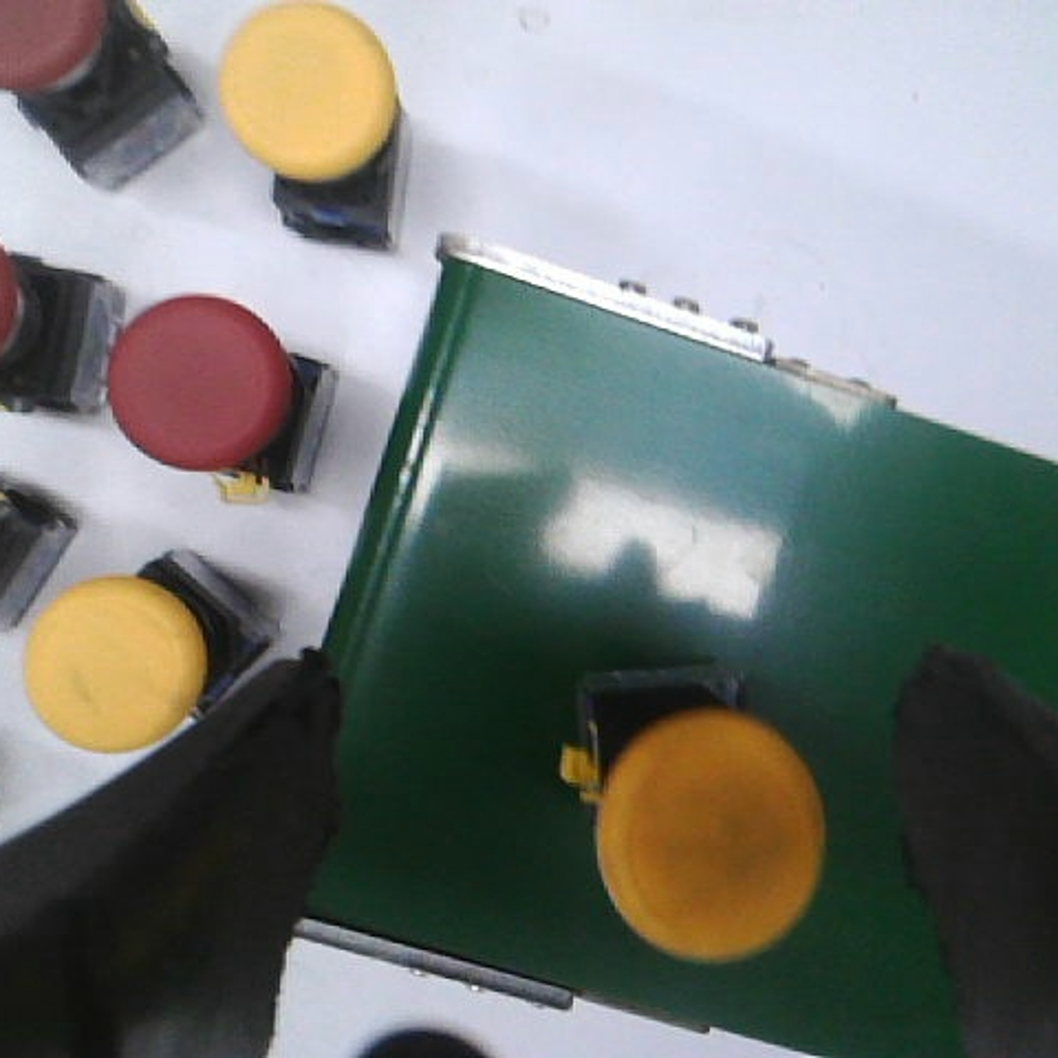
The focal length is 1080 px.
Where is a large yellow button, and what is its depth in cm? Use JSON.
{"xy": [305, 67], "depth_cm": 23.8}
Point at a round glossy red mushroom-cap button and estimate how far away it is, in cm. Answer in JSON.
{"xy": [20, 45], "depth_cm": 23.2}
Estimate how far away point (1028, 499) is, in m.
0.258
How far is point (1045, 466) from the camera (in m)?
0.258
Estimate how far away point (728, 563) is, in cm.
25.2
